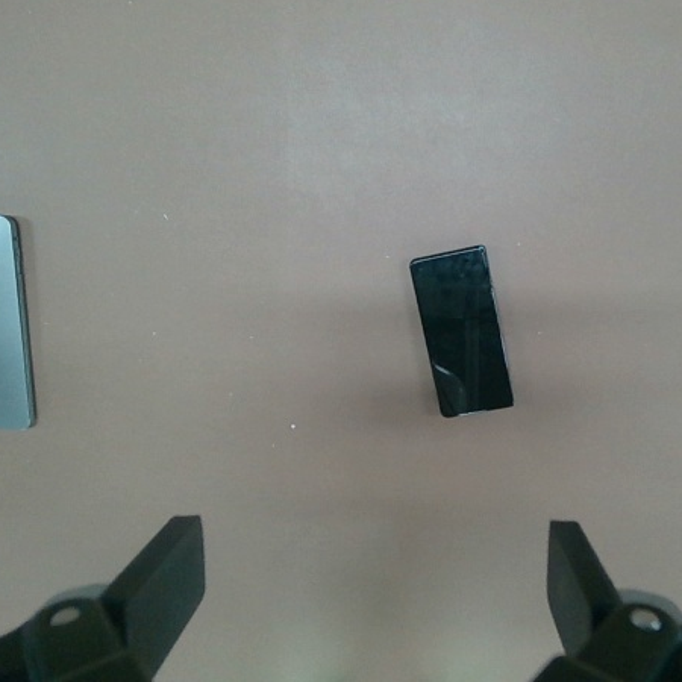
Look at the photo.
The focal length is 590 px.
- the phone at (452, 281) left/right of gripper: Right.
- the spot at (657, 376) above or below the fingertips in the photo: Above.
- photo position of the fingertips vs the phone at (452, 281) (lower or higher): Lower.
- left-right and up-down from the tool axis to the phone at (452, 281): Right 4 cm, then up 5 cm.
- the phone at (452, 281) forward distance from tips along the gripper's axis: 39 cm.
